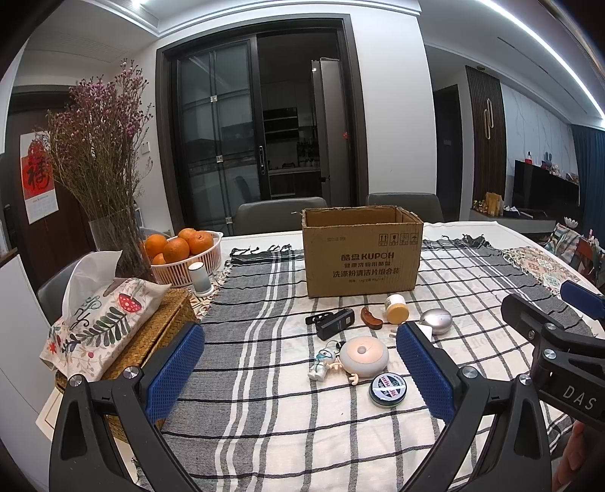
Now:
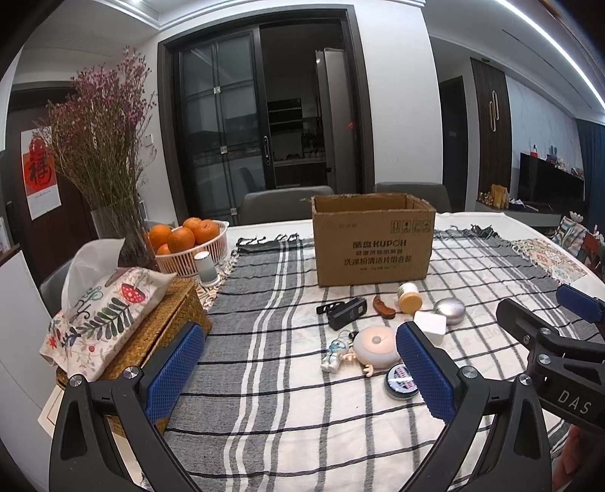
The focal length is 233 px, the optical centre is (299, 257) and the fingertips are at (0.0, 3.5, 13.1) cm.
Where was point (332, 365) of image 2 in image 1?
[319, 374]
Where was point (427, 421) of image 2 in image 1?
[412, 427]
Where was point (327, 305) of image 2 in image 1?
[316, 315]
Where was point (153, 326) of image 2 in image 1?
[148, 334]
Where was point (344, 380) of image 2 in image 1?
[330, 388]
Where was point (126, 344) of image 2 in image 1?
[123, 351]
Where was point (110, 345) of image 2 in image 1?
[108, 352]
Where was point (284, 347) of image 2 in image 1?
[274, 356]
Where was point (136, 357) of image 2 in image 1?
[133, 363]
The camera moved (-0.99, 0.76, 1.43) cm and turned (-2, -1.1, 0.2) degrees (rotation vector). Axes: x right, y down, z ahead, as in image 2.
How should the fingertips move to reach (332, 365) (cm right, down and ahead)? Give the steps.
Match in image 1: (319, 374)
Lens distortion: small
Corrected for the turn = (319, 374) rotated by (2, 1.1, -0.2) degrees = (324, 364)
Shift in x = 324 - 332 = -8 px, too small to triangulate
Depth by eye ≈ 27.2 cm
Right of the camera ≈ 4.1 cm
Down from the camera ≈ 13.8 cm
From the fingertips = (right, down, depth) - fingertips = (4.1, 13.8, 27.2) - (0.0, 3.5, 13.1) = (4.1, 10.3, 14.1) cm
Between the fingers? no
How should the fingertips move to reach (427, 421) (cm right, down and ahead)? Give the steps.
Match in image 1: (412, 427)
Lens distortion: too large to triangulate
Depth by eye ≈ 18.7 cm
Right of the camera ≈ 14.6 cm
Down from the camera ≈ 18.7 cm
From the fingertips = (right, down, depth) - fingertips = (14.6, 18.7, 18.7) - (0.0, 3.5, 13.1) = (14.6, 15.2, 5.6) cm
Between the fingers? no
